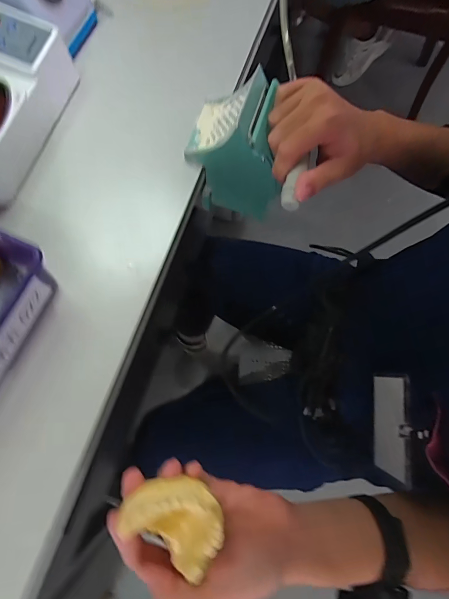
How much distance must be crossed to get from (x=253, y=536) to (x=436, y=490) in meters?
0.211

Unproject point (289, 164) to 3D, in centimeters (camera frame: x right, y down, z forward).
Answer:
(5.8, -11.9, 31.0)

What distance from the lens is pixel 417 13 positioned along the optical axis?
3.890ft

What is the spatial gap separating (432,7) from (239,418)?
4.762 feet

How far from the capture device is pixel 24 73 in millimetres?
357

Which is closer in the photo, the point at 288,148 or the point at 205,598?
the point at 205,598

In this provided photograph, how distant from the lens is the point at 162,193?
34.16 inches

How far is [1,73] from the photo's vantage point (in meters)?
0.355

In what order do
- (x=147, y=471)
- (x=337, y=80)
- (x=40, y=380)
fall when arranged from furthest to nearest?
(x=337, y=80)
(x=147, y=471)
(x=40, y=380)

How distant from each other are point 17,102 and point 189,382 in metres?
0.944

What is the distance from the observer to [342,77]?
5.096 ft

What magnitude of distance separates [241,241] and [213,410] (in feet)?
1.121

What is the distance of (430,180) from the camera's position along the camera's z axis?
1.320ft

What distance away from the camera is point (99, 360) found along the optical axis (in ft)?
1.228

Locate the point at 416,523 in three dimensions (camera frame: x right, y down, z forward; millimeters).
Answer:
(190, 223, 336)

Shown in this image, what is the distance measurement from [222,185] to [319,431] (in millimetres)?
391

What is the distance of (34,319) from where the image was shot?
32.6 cm

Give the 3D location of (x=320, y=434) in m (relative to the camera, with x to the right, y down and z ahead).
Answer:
(0.150, 0.213, 0.536)

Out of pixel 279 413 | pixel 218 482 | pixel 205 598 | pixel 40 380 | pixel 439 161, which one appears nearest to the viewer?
pixel 205 598

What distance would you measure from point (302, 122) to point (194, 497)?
0.310m

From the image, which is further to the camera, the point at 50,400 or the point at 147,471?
the point at 147,471

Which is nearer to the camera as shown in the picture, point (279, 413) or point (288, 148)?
point (288, 148)

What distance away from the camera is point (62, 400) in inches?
13.43
